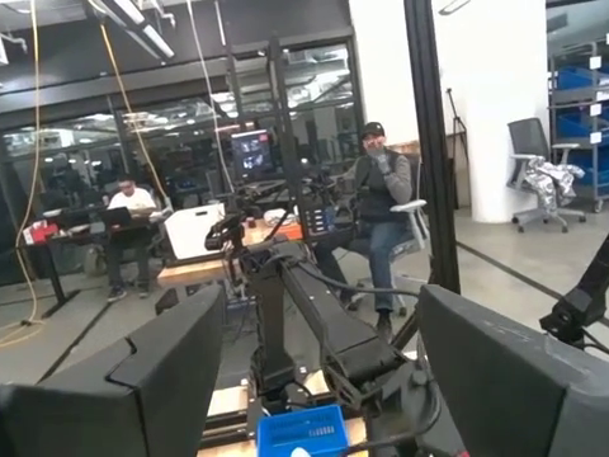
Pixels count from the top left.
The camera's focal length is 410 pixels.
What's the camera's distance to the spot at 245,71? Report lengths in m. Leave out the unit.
4.33
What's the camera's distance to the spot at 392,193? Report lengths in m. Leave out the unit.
2.80
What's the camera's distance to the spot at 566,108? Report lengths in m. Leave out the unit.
5.17
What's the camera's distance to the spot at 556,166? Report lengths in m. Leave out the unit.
4.82
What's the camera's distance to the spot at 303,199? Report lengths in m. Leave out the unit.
2.41
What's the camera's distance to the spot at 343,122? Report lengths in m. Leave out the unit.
4.47
